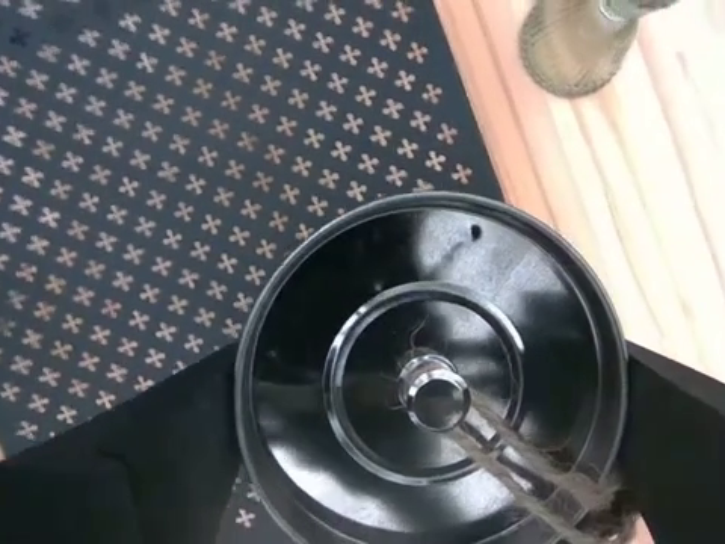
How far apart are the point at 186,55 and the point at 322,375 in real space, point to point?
0.148 meters
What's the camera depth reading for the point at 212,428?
0.083 meters
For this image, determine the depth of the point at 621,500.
0.086 meters
